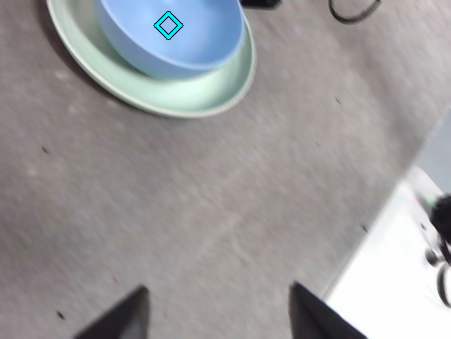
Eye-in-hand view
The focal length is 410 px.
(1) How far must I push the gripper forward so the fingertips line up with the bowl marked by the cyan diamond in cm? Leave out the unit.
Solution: 33.7
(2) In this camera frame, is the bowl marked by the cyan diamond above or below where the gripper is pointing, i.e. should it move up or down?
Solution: up
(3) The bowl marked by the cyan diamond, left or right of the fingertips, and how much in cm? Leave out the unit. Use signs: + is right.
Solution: -5.3
